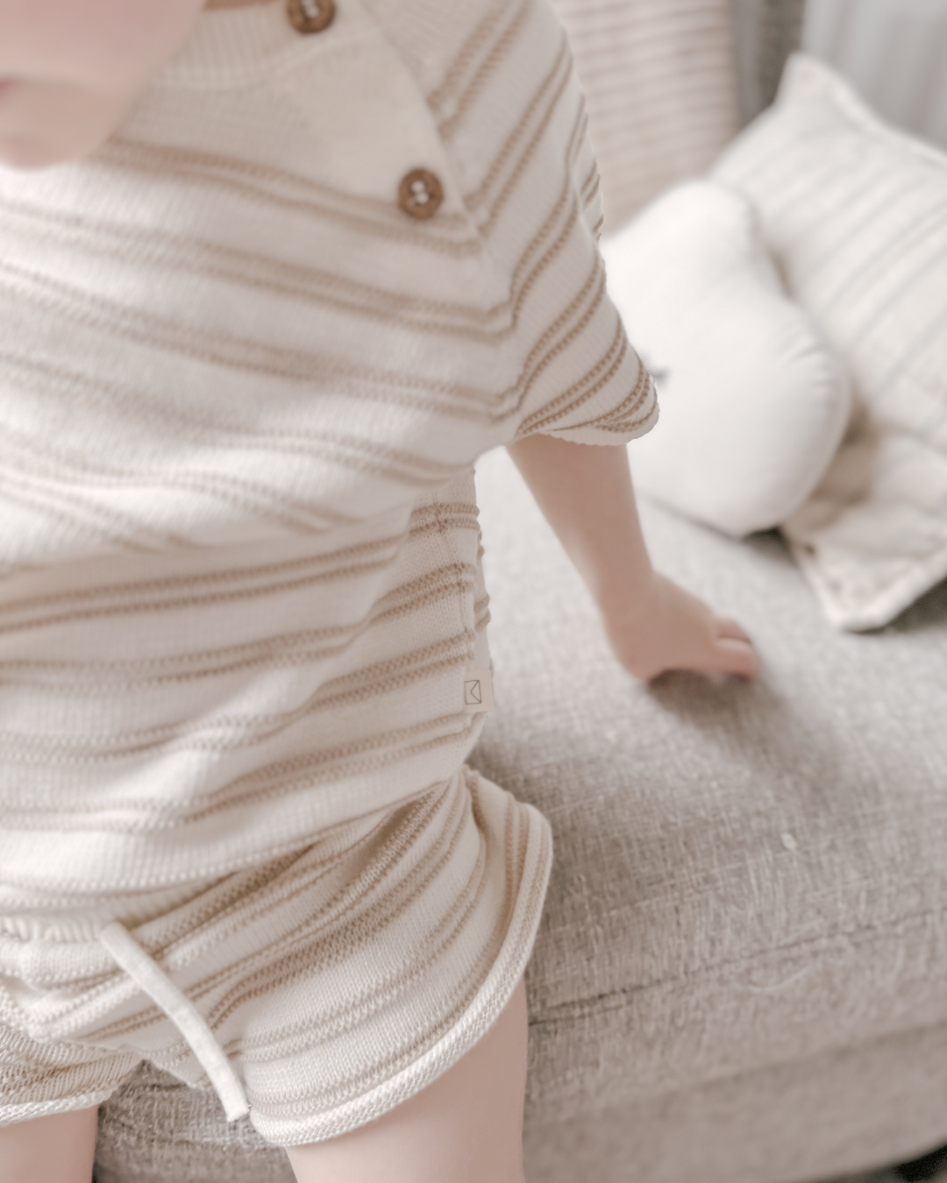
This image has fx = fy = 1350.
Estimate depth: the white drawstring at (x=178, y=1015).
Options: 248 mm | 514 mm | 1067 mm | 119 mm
514 mm
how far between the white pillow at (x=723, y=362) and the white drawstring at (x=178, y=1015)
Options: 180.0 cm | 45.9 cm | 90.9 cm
45.9 cm
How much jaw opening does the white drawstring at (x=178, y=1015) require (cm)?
1.1 cm.
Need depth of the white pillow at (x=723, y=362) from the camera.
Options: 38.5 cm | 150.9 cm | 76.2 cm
76.2 cm
